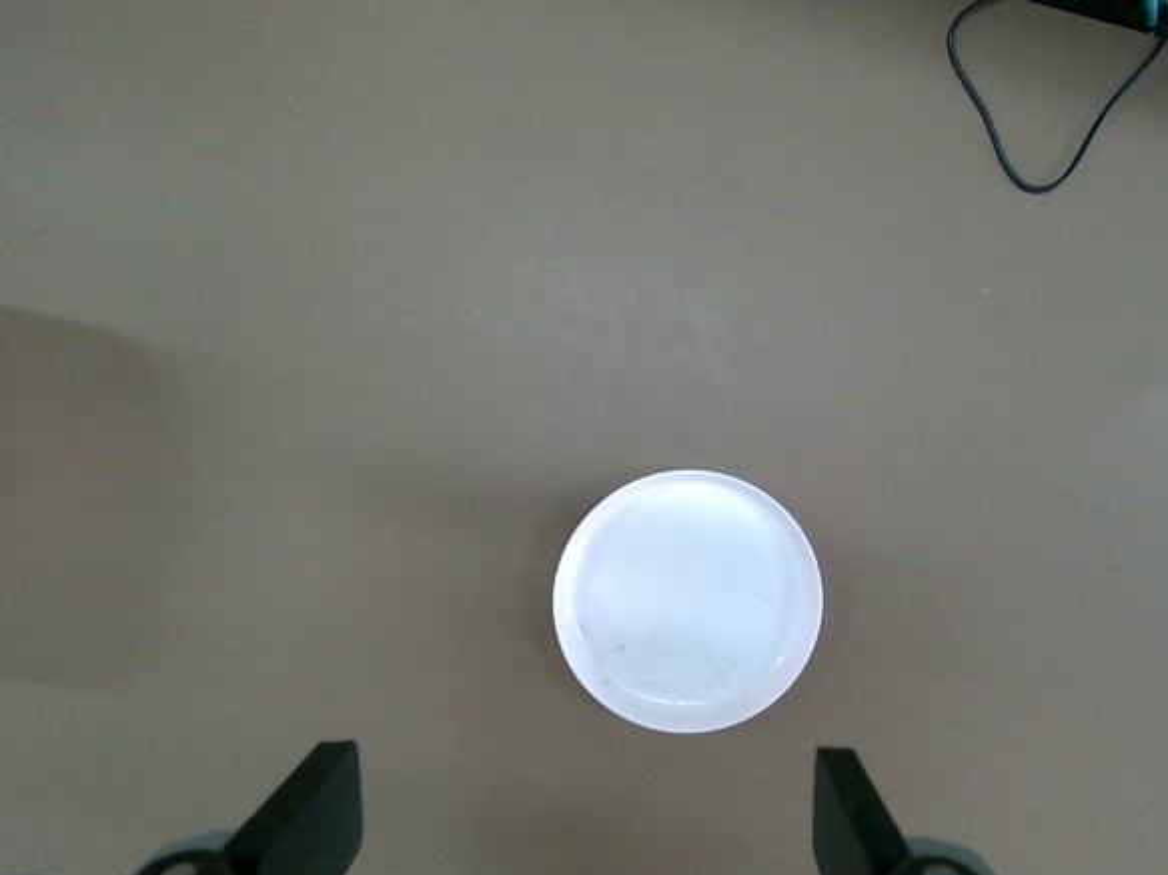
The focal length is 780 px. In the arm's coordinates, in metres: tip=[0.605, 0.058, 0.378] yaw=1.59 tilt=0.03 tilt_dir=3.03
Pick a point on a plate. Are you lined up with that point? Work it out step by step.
Plate: pixel (688, 591)
Spot straight below the gripper: (623, 526)
Offset right in the picture ≈ 0.044 m
Offset up in the picture ≈ -0.048 m
Picture right, in the arm's axes = (cos(yaw), sin(yaw)) = (cos(1.59), sin(1.59)) = (-0.019, 1.000)
Picture up, in the arm's axes = (-sin(yaw), cos(yaw)) = (-1.000, -0.019)
Move = offset right * picture right + offset up * picture up = 0.044 * (-0.019, 1.000) + (-0.048) * (-1.000, -0.019) = (0.047, 0.045) m
Goal = tip + move = (0.605, 0.058) + (0.047, 0.045) = (0.652, 0.103) m
Distance to move = sqrt(0.047^2 + 0.045^2) = 0.065 m
Lined up (within 0.02 m)? 0.065 >= 0.02, so no
